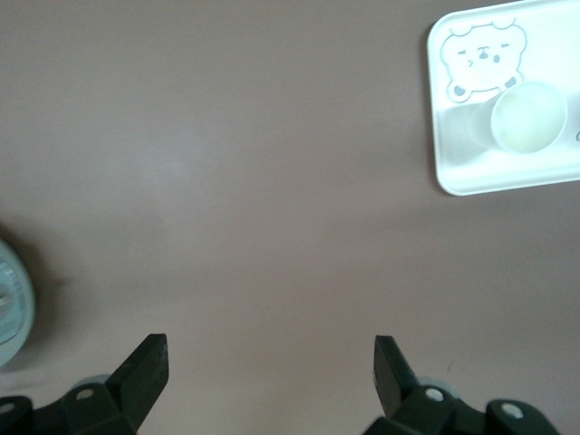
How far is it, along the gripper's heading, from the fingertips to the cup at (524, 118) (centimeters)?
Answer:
26.7 centimeters
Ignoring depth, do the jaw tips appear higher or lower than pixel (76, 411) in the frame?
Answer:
higher
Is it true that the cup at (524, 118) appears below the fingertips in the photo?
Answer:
no
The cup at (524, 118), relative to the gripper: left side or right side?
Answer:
right
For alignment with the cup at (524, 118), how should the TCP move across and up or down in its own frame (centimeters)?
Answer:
right: 28.6 centimeters, up: 16.3 centimeters
